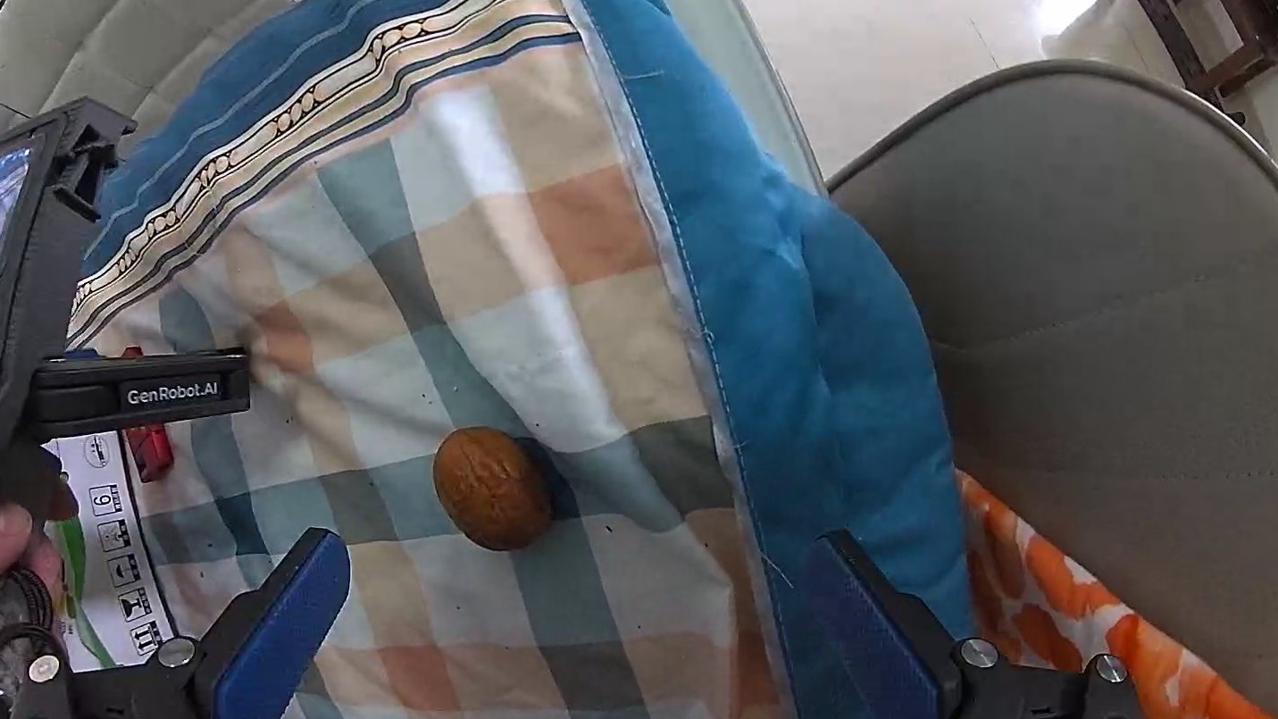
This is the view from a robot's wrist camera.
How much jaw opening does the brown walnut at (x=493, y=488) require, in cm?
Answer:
4.1 cm
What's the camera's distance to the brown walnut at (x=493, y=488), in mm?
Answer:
159 mm
